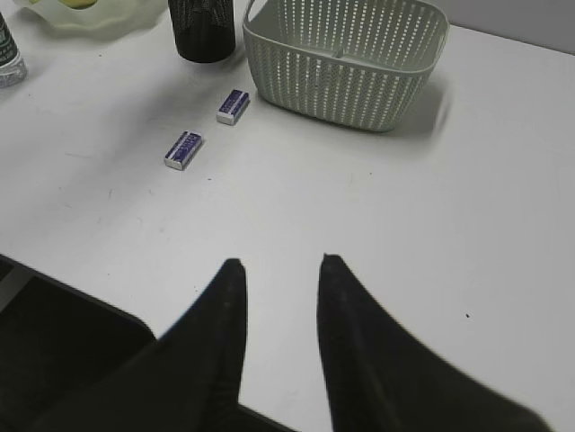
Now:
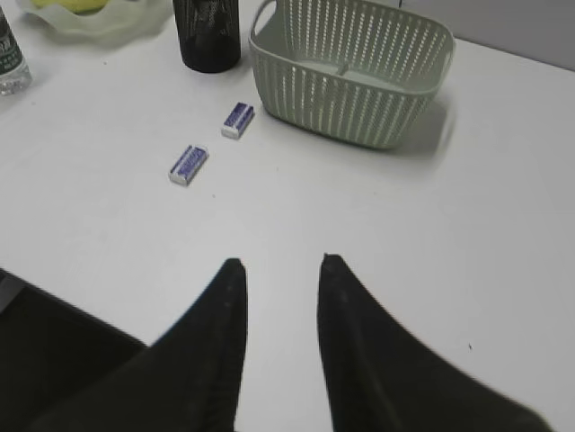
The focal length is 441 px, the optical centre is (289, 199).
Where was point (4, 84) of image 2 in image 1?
[1, 76]
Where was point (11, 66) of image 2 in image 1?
[6, 58]
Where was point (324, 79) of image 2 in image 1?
[319, 62]
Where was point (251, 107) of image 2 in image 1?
[246, 94]
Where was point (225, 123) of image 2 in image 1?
[221, 110]
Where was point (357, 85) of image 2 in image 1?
[351, 67]
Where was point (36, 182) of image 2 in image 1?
[32, 171]
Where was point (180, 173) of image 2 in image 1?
[175, 158]
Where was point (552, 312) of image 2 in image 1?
[553, 287]
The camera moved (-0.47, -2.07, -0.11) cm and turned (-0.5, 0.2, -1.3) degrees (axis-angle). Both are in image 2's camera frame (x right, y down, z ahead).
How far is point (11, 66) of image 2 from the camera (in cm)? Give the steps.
Match in image 1: (6, 58)
Lens distortion: small
Corrected for the turn = (6, 58) rotated by (0.5, -0.2, 1.3) degrees = (6, 47)
Disparity in y = 47 - 66 = -19 px
Pixels from centre = 47 - 199 = -152 px
Depth = (focal length × move down - pixels from centre × move ahead) / disparity = (441 × (-2.07) - (-152) × (-0.11)) / (-19) = (-912.87 - 16.72) / (-19) = -929.59 / (-19) = 48.9 cm
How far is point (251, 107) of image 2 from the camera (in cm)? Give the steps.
Match in image 1: (246, 94)
Lens distortion: small
Corrected for the turn = (246, 94) rotated by (0.5, -0.2, 1.3) degrees = (247, 89)
Disparity in y = 89 - 107 = -18 px
Pixels from centre = 89 - 199 = -110 px
Depth = (focal length × move down - pixels from centre × move ahead) / disparity = (441 × (-2.07) - (-110) × (-0.11)) / (-18) = (-912.87 - 12.1) / (-18) = -924.97 / (-18) = 51.4 cm
